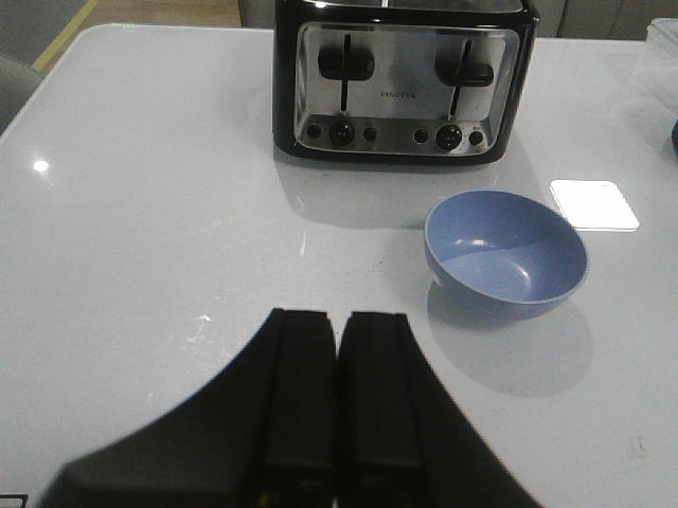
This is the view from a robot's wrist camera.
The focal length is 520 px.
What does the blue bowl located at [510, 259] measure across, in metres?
approx. 0.130 metres
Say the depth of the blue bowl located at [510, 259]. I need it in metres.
approx. 0.490 metres
